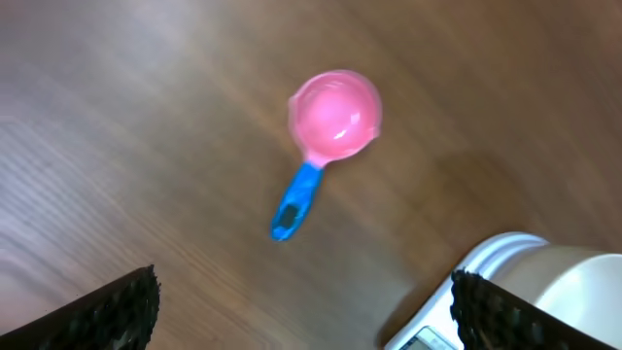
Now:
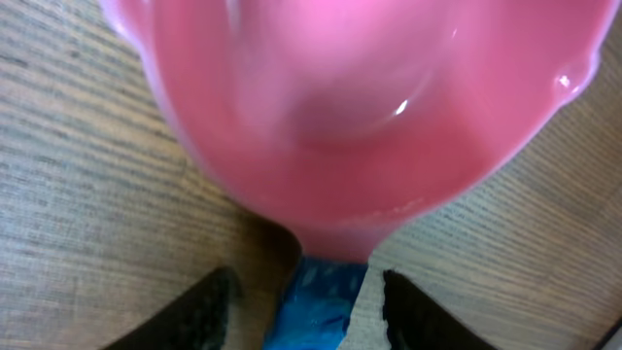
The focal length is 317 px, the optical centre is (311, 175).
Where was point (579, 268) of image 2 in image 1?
[416, 238]
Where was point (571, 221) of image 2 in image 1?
[409, 210]
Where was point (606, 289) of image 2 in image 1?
[432, 258]
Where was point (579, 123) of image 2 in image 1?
[409, 168]
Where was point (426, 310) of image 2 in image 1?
on the gripper
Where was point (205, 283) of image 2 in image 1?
on the gripper
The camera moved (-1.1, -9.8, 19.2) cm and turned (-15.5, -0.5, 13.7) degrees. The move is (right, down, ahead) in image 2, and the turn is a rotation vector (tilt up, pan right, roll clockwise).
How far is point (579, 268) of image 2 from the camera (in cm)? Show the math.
Match in image 1: (416, 238)
Lens distortion: small
Without the rotation = (416, 238) rotated by (15.5, 0.5, -13.7) degrees = (420, 125)
Parallax in x = 420 − 579 = -159 px
Pixels from centre = 420 − 311 = 109 px
Depth = (focal length × move right − pixels from centre × move ahead) ÷ parallax = (317 × (-1.1) − 109 × 19.2) ÷ (-159) = (-348.7 − 2092.8) ÷ (-159) = -2441.5 ÷ (-159) = 15.4 cm
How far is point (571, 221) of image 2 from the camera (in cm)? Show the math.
Match in image 1: (409, 210)
Lens distortion: small
Without the rotation = (409, 210) rotated by (15.5, 0.5, -13.7) degrees = (409, 99)
Parallax in x = 409 − 571 = -162 px
Pixels from centre = 409 − 311 = 98 px
Depth = (focal length × move right − pixels from centre × move ahead) ÷ parallax = (317 × (-1.1) − 98 × 19.2) ÷ (-162) = (-348.7 − 1881.6) ÷ (-162) = -2230.3 ÷ (-162) = 13.8 cm
